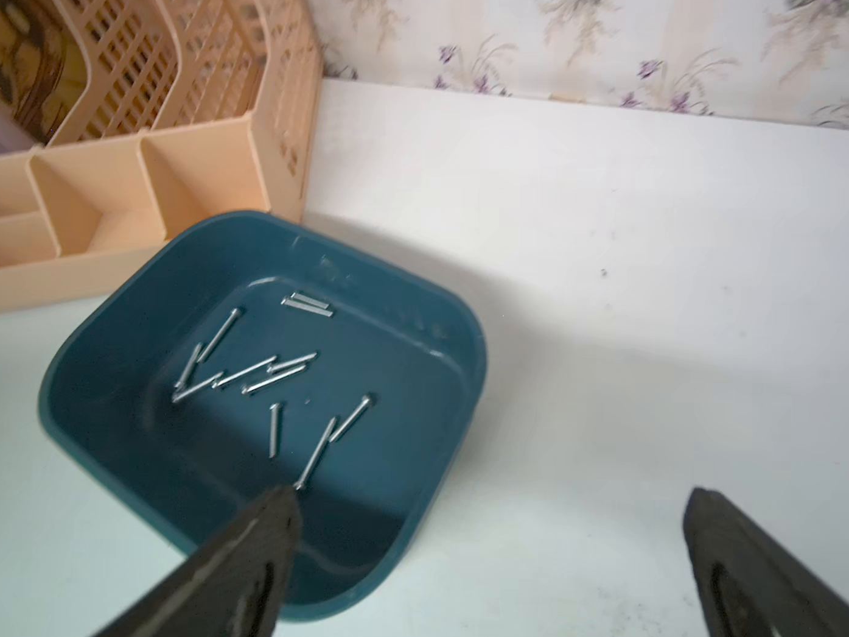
What is the lateral distance, with direction, from the gripper tips to the peach slotted file organizer at (x=181, y=139), in cm?
left 23.5 cm

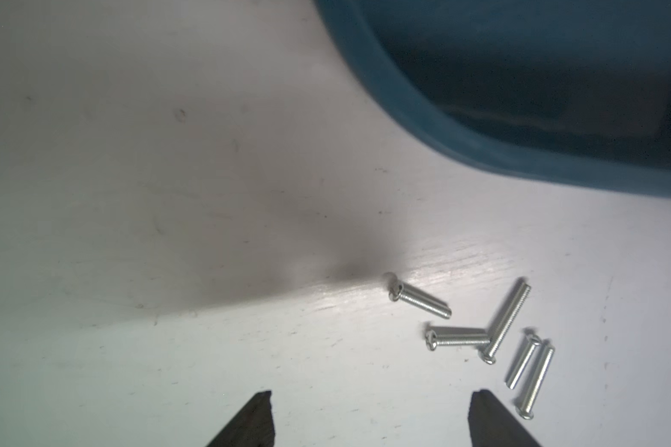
What is the lateral distance, with direction, from the gripper tips to the short screw at (x=401, y=292), in cm?
right 1.2 cm

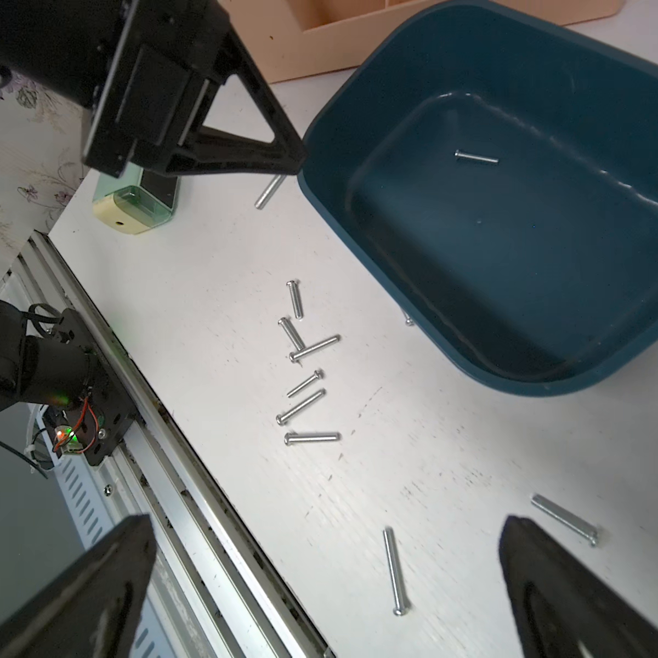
What is the lateral distance, with direction, from the gripper tips to the screw at (x=291, y=412), in cm?
left 2.2 cm

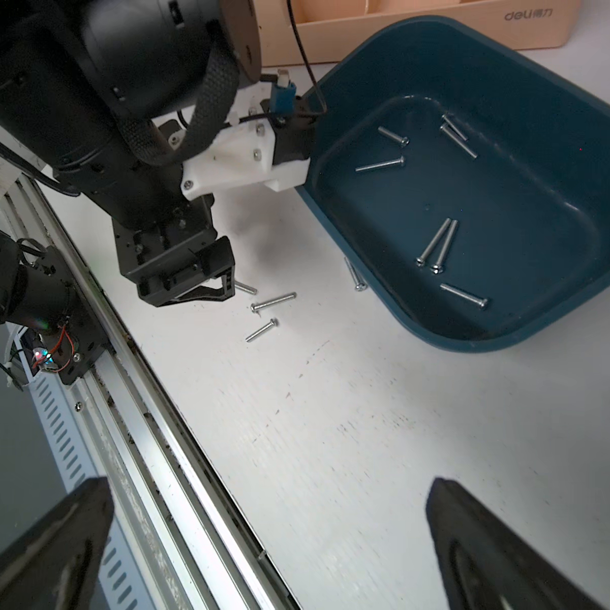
What is the lateral distance, with direction, from the gripper tips to the dark teal storage box at (x=569, y=200), in cm?
right 22.2 cm

